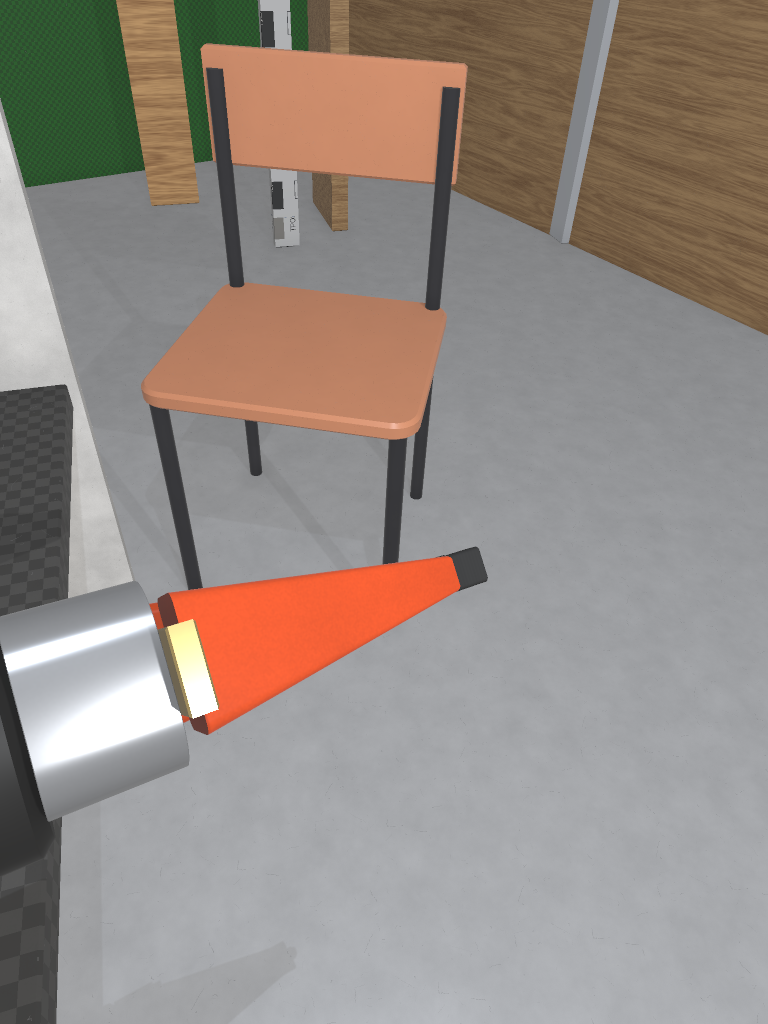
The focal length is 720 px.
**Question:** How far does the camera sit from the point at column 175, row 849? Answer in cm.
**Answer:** 102.7 cm

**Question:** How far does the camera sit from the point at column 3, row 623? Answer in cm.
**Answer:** 13.8 cm

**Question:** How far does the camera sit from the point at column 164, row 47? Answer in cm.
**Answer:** 265.0 cm

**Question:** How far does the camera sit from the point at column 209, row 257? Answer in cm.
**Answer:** 261.2 cm

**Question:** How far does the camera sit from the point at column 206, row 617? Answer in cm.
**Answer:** 15.9 cm

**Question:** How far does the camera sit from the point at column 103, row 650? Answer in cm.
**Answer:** 13.9 cm

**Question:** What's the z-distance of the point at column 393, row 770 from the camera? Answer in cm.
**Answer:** 113.1 cm

